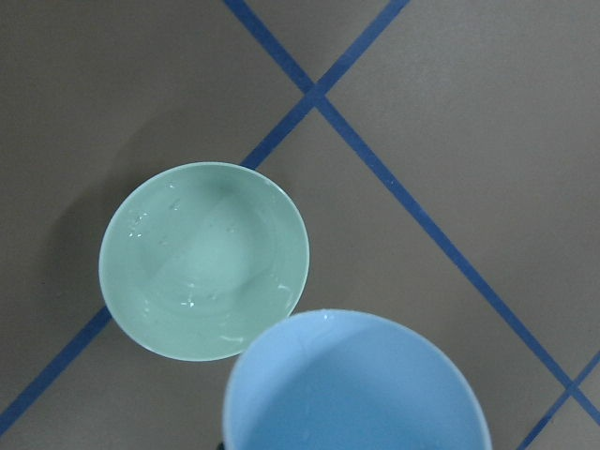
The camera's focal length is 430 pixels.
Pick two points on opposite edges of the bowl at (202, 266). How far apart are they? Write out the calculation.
Actual size ≈ 12.5 cm
Opposite edges: (119, 324), (285, 194)
Size in the image = √((285 - 119)² + (324 - 194)²) = 211 px
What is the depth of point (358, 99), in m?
0.309
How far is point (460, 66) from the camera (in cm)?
32.8
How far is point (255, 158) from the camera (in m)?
0.295
